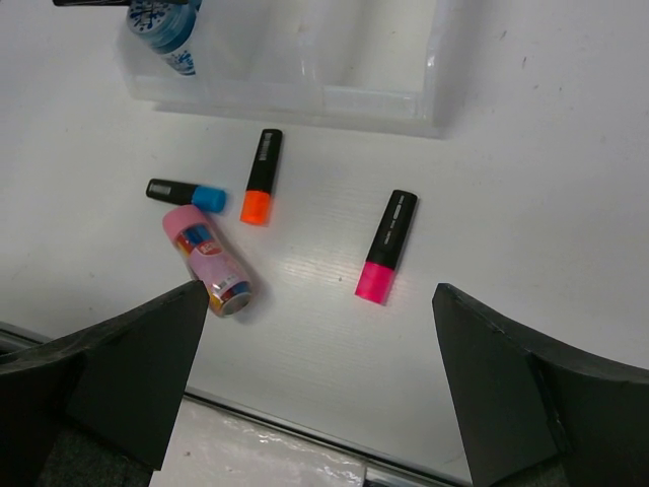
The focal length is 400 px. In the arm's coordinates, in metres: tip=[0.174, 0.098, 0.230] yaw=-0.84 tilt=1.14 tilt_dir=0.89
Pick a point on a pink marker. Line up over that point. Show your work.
Pink marker: pixel (386, 246)
Where the gripper would land: (409, 319)
Error right in the image ≈ -0.014 m
Error up in the image ≈ 0.064 m
Image right, in the arm's axes = (cos(yaw), sin(yaw)) = (cos(-0.84), sin(-0.84)) = (0.667, -0.745)
Image up, in the arm's axes = (-sin(yaw), cos(yaw)) = (0.745, 0.667)
Move = error right · image right + error up · image up = -0.014 · (0.667, -0.745) + 0.064 · (0.745, 0.667) = (0.038, 0.053) m
New position = tip + move = (0.174, 0.098) + (0.038, 0.053) = (0.212, 0.151) m
Length of the move = √(0.038² + 0.053²) = 0.065 m
Lined up already (within 0.02 m)? 0.065 ≥ 0.02, so no
